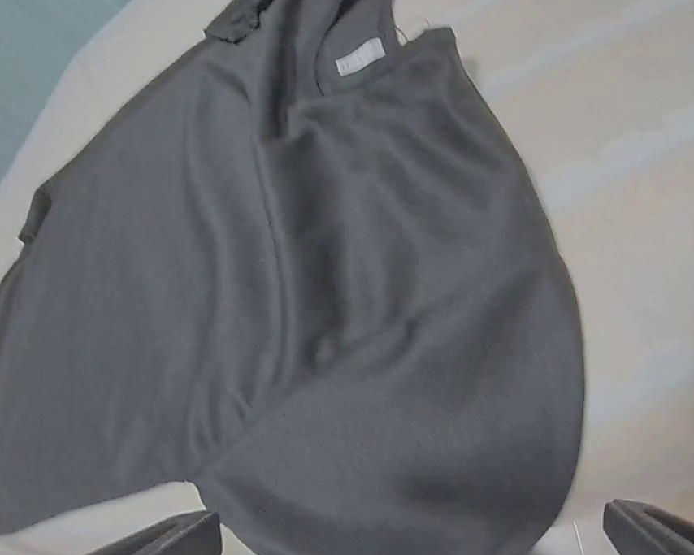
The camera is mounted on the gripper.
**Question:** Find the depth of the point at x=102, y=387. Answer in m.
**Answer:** 0.243 meters.

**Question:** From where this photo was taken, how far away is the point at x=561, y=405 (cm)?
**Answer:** 11.4 centimeters.

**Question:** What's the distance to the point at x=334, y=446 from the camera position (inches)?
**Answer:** 5.6 inches.

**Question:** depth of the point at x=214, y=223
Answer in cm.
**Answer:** 24.3 centimeters.

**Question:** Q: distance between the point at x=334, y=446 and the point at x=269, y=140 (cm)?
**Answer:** 16.2 centimeters.

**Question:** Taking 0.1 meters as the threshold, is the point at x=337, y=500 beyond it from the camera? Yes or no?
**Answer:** Yes.

